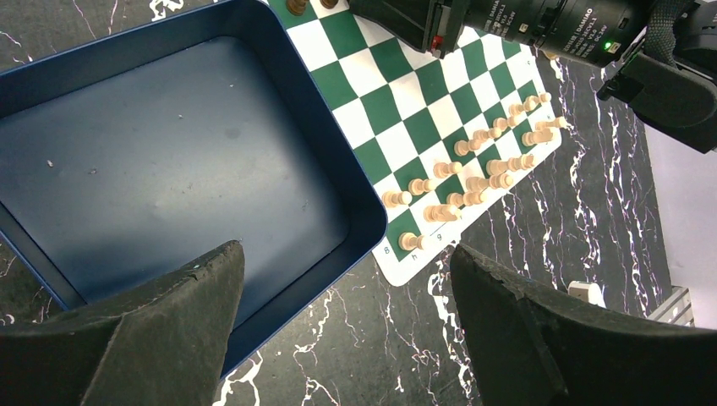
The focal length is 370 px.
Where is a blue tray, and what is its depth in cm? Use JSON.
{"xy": [175, 150], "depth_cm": 24.7}
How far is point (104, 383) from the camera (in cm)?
6.4
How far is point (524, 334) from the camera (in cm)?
8.5
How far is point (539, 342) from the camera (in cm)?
7.8
